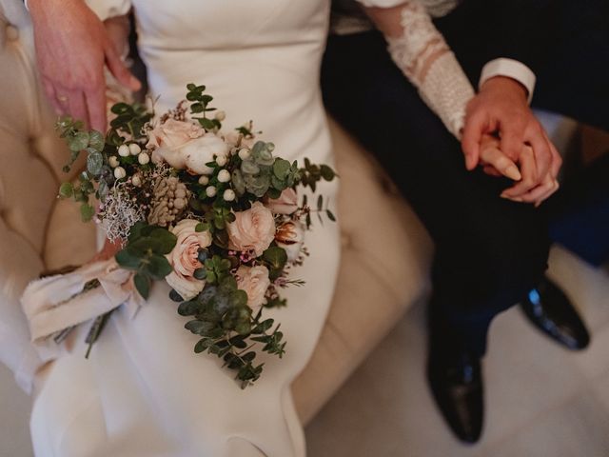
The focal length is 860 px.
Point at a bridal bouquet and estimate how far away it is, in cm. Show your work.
Location: (200, 218)
Edges: (111, 109), (283, 352)
Size in the image = sqrt((283 - 111)^2 + (352 - 109)^2) = 298 px
True size ≈ 34.2 cm
Depth = focal length * true size / size in the image = 860 * 34.2 / 298 = 98.7 cm
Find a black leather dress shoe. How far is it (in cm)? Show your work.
Location: (459, 393)
Edges: (448, 357), (473, 442)
Size in the image = sqrt((473 - 448)^2 + (442 - 357)^2) = 89 px
True size ≈ 16.3 cm
Depth = focal length * true size / size in the image = 860 * 16.3 / 89 = 157.5 cm
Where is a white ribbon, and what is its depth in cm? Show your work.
Location: (74, 303)
Edges: (29, 322), (132, 275)
Size in the image = sqrt((132 - 29)^2 + (322 - 275)^2) = 113 px
True size ≈ 14.9 cm
Depth = focal length * true size / size in the image = 860 * 14.9 / 113 = 113.4 cm
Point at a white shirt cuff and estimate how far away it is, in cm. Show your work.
Location: (509, 72)
Edges: (483, 67), (535, 79)
Size in the image = sqrt((535 - 483)^2 + (79 - 67)^2) = 53 px
True size ≈ 8.1 cm
Depth = focal length * true size / size in the image = 860 * 8.1 / 53 = 131.4 cm
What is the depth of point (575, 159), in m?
1.863
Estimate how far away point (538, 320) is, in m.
1.712
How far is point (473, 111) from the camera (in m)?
1.286
